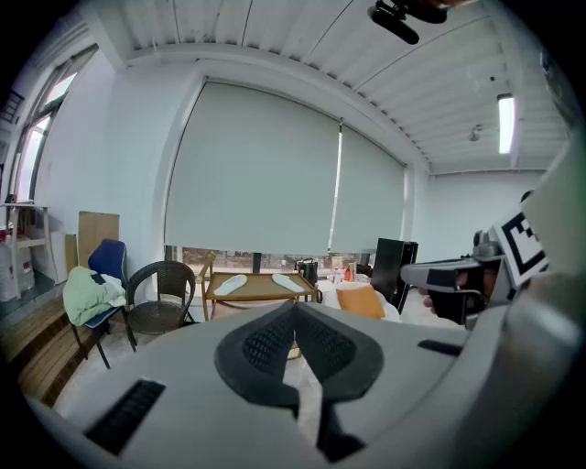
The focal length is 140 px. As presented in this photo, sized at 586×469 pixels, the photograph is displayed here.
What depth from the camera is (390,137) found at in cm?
176.8

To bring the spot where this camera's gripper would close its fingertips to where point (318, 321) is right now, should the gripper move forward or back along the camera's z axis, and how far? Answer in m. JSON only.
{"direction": "back", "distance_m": 0.033}

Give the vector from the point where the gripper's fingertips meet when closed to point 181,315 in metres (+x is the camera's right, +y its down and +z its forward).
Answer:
(-0.713, 0.464, 0.553)

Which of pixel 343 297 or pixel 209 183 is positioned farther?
pixel 343 297

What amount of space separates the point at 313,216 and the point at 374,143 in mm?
1769

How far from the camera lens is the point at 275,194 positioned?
53.37 inches

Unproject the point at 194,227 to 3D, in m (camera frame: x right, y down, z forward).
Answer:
(-0.892, -0.061, 1.103)

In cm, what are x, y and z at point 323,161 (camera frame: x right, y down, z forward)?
(37.2, -87.5, 153.0)

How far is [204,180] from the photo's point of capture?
109.2 centimetres

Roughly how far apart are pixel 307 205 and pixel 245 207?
25.70 inches

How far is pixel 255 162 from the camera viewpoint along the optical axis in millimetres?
1245

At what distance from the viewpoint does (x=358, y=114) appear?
1.480 m

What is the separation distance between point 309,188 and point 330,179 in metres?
0.337

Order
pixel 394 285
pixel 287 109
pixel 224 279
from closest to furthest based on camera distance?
pixel 224 279
pixel 287 109
pixel 394 285

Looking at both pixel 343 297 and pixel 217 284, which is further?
pixel 343 297

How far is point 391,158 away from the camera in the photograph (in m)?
2.094

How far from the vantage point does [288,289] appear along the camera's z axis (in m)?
0.850

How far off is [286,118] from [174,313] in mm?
2151

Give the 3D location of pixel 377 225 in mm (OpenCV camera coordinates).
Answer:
(1374, -138, 2031)

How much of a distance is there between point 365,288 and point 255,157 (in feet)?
5.953

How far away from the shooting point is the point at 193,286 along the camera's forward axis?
795 mm

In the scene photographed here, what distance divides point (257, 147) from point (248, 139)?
0.120 m

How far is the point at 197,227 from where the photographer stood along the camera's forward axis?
1112 mm

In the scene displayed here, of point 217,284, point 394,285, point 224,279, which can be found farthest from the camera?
point 394,285

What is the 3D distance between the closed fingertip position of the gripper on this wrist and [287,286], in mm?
825

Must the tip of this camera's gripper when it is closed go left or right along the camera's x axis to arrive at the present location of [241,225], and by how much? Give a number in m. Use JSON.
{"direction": "left", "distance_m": 0.496}

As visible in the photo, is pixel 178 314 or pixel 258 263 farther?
pixel 258 263
